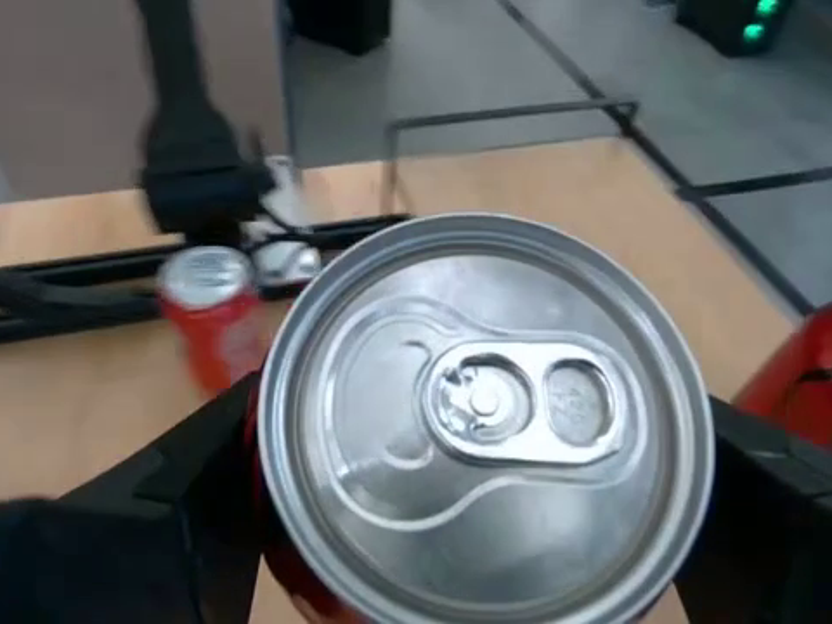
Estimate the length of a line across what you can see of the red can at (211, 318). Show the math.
Actual size ≈ 5.2 cm
Edge pixels: (179, 327), (258, 307)
Apparent size = √((258 − 179)² + (327 − 307)²) = 81 px
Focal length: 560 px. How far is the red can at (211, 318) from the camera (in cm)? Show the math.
Depth = focal length × actual size ÷ apparent size = 560 × 5.2 ÷ 81 = 36.0 cm
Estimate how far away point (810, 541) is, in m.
0.067
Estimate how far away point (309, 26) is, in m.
2.629
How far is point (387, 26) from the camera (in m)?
2.640
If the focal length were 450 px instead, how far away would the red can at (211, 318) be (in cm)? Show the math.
Depth = focal length × actual size ÷ apparent size = 450 × 5.2 ÷ 81 = 28.9 cm
